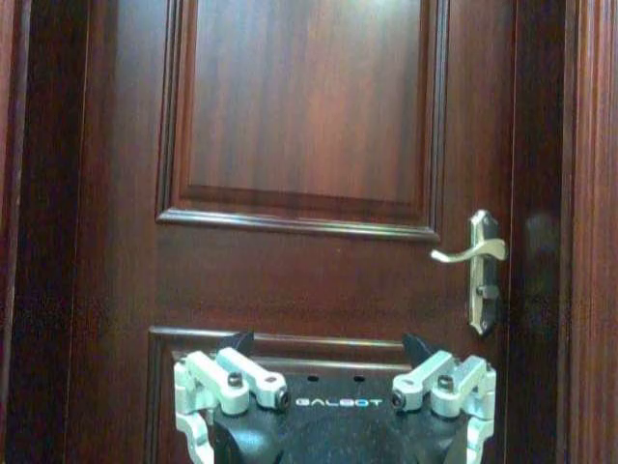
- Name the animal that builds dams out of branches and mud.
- The beaver
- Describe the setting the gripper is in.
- The gripper is facing a closed, dark reddish-brown door set in a matching frame.
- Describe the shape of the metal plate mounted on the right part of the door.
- It is a tall, narrow plate that tapers toward its ends.
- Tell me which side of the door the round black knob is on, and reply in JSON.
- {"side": "right", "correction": "It is not a round black knob but a shiny metal lever handle."}
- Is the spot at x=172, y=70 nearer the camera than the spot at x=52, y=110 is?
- no
